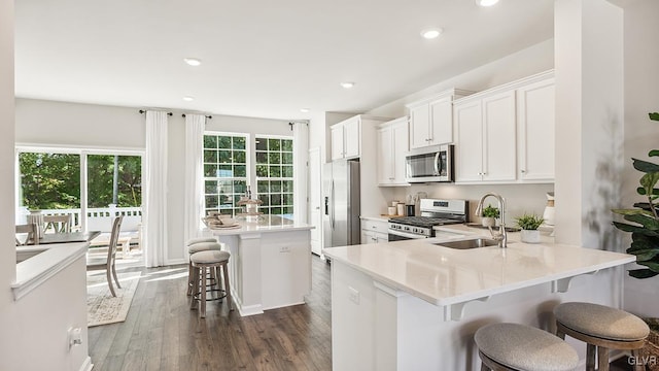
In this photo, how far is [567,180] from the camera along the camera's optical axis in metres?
2.25

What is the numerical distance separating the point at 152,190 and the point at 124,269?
1394 mm

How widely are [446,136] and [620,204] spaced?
1.72 meters

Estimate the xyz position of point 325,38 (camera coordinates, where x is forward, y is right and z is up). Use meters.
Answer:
(2.97, -0.03, 1.36)

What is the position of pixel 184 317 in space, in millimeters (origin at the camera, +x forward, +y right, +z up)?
(3342, -1510, -1381)

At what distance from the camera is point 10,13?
147 centimetres

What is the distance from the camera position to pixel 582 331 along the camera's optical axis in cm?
165

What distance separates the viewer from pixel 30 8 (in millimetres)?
2422

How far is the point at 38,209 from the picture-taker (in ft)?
16.5

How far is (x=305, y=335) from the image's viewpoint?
2.93m

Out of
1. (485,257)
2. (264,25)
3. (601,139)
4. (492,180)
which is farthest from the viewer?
(492,180)

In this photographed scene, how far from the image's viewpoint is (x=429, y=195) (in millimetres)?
4484

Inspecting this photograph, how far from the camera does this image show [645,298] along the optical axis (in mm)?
2379

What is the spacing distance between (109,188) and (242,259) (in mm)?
3593

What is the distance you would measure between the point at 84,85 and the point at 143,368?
3752 mm

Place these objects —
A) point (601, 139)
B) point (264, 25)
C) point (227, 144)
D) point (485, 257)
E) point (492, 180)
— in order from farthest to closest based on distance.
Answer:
point (227, 144) → point (492, 180) → point (264, 25) → point (601, 139) → point (485, 257)

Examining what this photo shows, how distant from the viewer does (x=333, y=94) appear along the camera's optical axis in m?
4.79

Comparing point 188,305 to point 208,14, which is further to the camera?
point 188,305

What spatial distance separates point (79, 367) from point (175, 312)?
1.23 meters

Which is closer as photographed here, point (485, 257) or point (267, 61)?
point (485, 257)

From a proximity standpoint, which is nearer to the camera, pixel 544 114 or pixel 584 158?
pixel 584 158

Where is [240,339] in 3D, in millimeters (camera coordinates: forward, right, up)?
(2859, -795, -1375)

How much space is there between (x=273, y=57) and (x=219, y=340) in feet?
9.21
